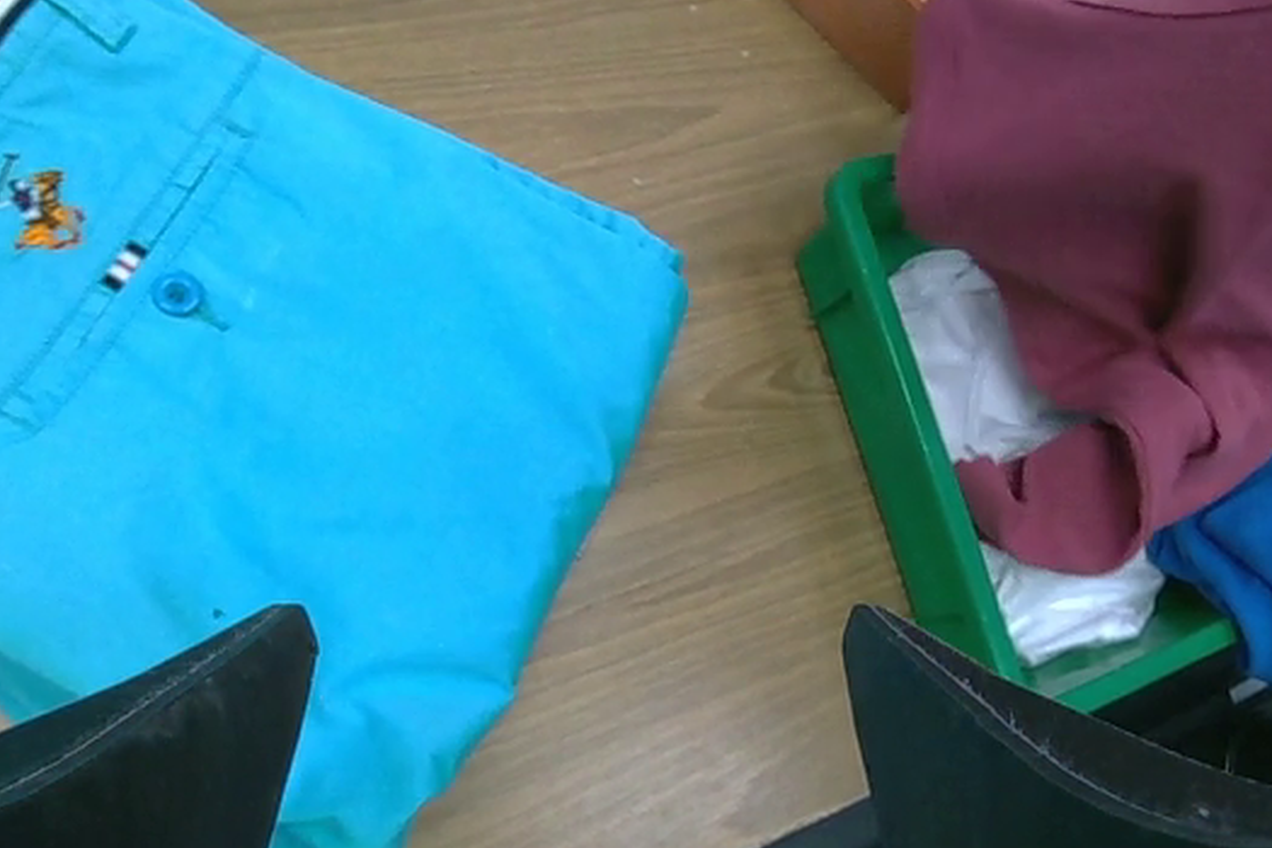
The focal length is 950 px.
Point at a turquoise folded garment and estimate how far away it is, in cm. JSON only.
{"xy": [226, 384], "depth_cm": 33.1}
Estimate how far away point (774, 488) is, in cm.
42.5
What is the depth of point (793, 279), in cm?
45.0
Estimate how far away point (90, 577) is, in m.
0.29
